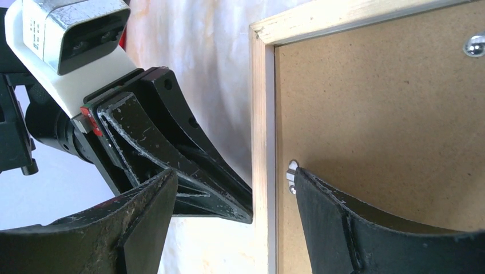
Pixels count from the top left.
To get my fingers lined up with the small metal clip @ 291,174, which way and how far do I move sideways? Looks like 3.4 cm right.
